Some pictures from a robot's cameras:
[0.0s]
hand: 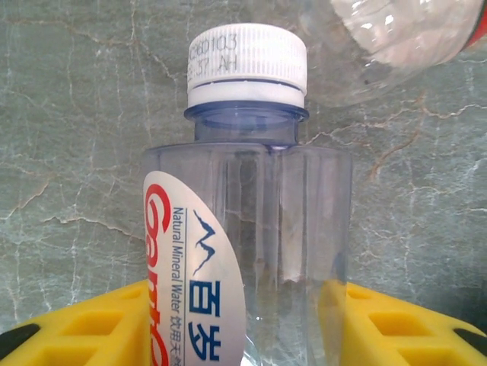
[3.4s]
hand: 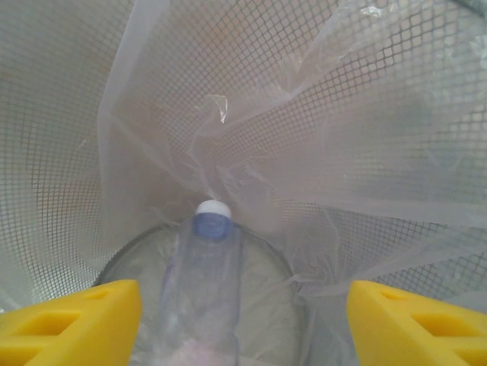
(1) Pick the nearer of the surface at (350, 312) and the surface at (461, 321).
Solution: surface at (461, 321)
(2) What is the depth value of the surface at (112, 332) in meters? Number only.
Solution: 0.075
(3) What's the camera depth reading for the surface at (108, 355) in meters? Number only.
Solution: 0.073
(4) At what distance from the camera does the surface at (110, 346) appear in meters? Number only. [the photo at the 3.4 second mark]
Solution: 0.074
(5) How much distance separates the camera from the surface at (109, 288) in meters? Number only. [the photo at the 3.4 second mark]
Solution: 0.082
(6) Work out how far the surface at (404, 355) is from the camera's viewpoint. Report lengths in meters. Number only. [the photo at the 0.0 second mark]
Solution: 0.057
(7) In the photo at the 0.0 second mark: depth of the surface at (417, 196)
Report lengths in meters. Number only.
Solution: 0.128
